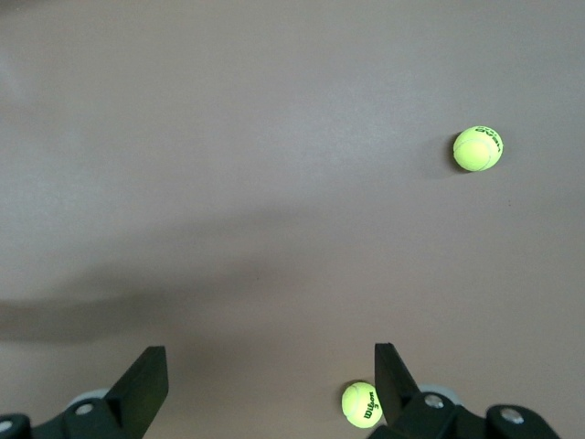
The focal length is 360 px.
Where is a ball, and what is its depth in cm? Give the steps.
Position in the image: (478, 146)
Opposite edges: (478, 126), (478, 170)
Size in pixels = 170 - 126 = 44 px
Actual size ~ 6.4 cm
Depth = focal length * actual size / size in pixels = 360 * 6.4 / 44 = 52.4 cm
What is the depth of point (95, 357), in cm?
62.1
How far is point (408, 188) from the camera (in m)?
0.575
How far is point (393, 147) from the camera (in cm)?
56.6
